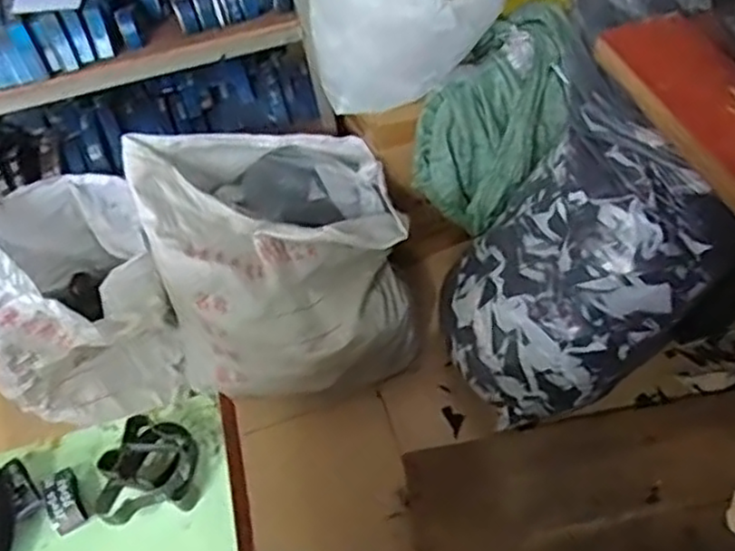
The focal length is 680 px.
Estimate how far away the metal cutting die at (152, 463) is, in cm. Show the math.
Edge pixels: (130, 418), (129, 520)
True span ≈ 12.1 cm
Apparent span = √((130 − 129)² + (520 − 418)²) = 102 px
Distance from the camera = focal length × true span / apparent span = 680 × 12.1 / 102 = 80.7 cm
